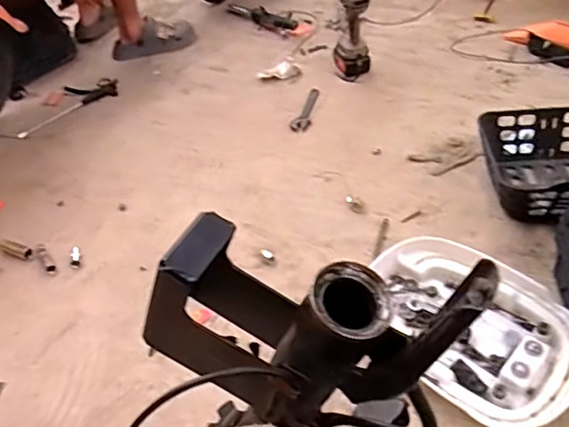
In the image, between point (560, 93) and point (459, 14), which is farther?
point (459, 14)

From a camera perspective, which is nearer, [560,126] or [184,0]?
[560,126]

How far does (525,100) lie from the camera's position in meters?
1.476

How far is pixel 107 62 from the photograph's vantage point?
1880 mm

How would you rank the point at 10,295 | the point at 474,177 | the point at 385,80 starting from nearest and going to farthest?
the point at 10,295, the point at 474,177, the point at 385,80

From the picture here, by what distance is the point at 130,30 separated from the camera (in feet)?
6.210

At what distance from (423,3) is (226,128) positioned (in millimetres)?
1041

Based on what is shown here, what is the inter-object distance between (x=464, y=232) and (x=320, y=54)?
93.2 centimetres

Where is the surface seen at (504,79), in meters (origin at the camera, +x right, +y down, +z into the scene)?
(0.644, -0.394, 1.564)

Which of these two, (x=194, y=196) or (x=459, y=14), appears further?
(x=459, y=14)

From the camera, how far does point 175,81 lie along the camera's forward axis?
1.767 metres

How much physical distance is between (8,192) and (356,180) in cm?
88.9

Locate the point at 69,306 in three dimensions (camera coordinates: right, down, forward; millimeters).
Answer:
(-425, 184, 1074)

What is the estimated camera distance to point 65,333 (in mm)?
1024

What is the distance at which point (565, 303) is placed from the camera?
93.5 centimetres

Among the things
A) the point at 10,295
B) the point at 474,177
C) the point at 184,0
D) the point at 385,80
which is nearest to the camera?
the point at 10,295

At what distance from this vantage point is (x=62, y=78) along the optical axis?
73.84 inches

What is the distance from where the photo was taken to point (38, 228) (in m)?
1.266

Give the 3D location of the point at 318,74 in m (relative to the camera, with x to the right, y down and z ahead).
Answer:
(0.108, -0.438, 1.691)

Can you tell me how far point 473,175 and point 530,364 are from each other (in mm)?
527

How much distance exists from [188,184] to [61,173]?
38.0cm

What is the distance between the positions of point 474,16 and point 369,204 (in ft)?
3.630

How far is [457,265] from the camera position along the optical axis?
984mm
